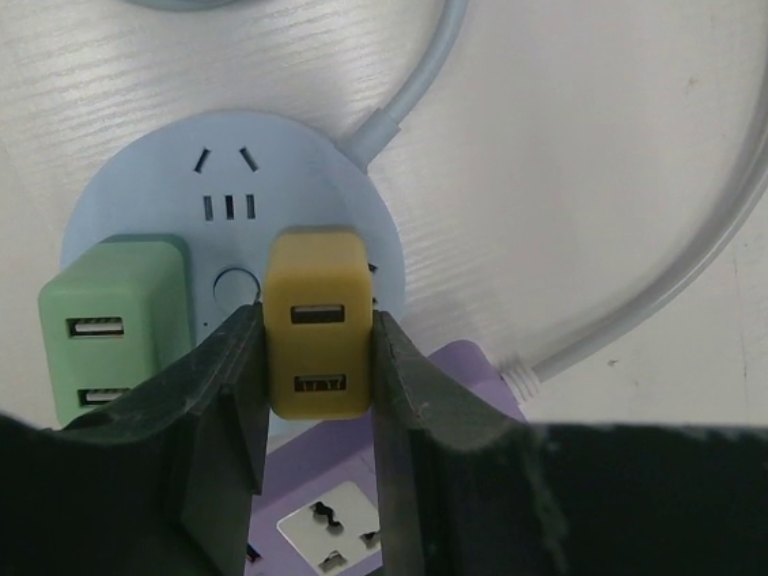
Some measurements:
If this image were projected onto a thin screen and watched from behind the screen, would the green plug at (116, 329) appear to the right or left of the purple strip at (320, 526)? Right.
Quick one, camera's view: which side of the green plug at (116, 329) is closer to the gripper, right or left? Right.
To group a napkin with the round blue socket at (224, 180), which side of the photo, left or right, should it be placed on? Left.
